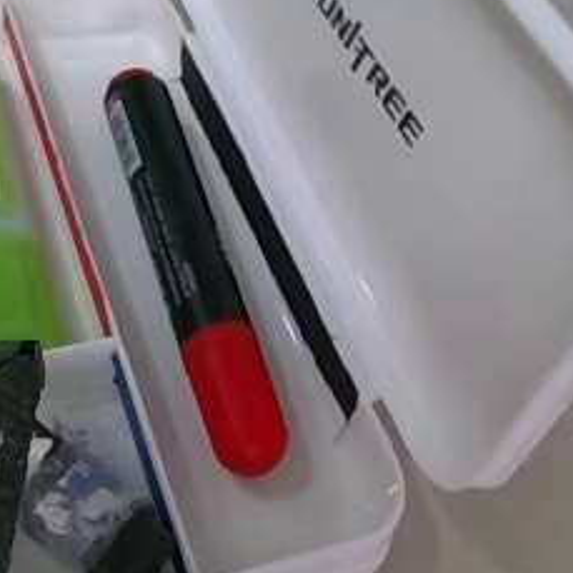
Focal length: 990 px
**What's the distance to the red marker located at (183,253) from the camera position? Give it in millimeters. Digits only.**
247

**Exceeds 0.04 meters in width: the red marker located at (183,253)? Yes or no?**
no

